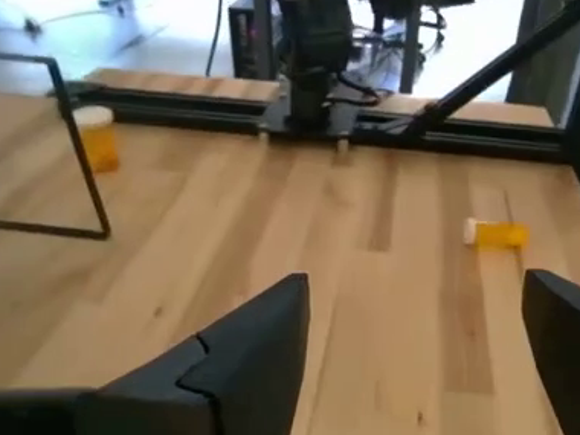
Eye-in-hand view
Prompt: What is the depth value of point 454,57? I need it in centimeters. Digits only.
Response: 292.7

Prompt: Is point 173,11 nearer than 200 centimetres to the camera or not?
Response: no

Prompt: How far off is point 292,246 from whoever took this picture? I need it in centimeters. Digits only.
Response: 50.4

